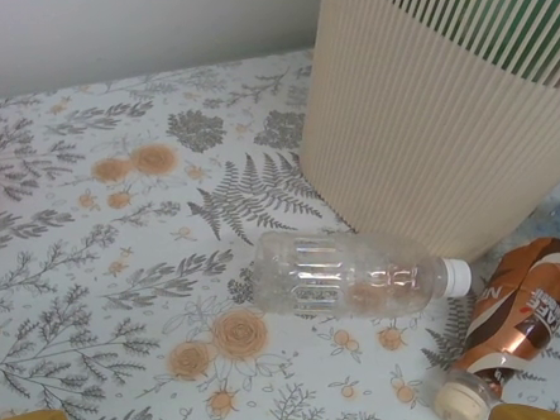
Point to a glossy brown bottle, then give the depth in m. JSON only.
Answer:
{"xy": [520, 310], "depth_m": 0.352}

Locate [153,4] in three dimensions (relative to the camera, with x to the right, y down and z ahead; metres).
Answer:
(-0.138, -0.223, 0.553)

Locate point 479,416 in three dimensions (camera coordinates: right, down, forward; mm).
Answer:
(132, 137, 322)

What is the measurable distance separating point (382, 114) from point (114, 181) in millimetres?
240

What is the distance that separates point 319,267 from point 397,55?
5.90 inches

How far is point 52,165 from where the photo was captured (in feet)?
1.46

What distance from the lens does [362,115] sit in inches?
14.74

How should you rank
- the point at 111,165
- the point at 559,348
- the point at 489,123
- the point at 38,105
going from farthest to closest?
the point at 38,105 → the point at 111,165 → the point at 559,348 → the point at 489,123

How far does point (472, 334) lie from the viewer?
1.178 feet

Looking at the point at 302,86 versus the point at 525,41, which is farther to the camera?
the point at 302,86

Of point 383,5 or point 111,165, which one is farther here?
point 111,165

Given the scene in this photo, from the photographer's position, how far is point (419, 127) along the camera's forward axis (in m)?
0.34

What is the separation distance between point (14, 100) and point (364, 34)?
355mm

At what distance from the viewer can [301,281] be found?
357 millimetres

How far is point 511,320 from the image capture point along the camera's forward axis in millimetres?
349

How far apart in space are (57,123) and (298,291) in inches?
11.64

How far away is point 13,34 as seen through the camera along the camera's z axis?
50.9 cm

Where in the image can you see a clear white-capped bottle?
[349,275]

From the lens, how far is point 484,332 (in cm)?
35.2
